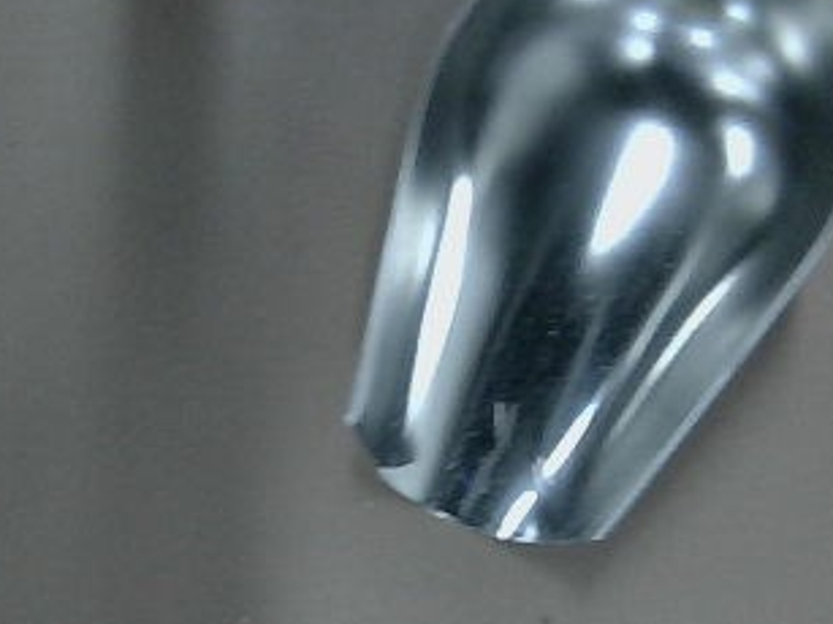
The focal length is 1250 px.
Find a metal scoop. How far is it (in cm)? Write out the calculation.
Position in the image: (633, 150)
Endpoints: (435, 74), (815, 254)
Apparent size = √((815 − 435)² + (254 − 74)²) = 420 px
True size ≈ 9.6 cm
Depth = focal length × true size / apparent size = 1250 × 9.6 / 420 = 28.6 cm
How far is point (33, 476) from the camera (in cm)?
32.6
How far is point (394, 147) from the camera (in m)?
0.32
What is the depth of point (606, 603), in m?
0.32
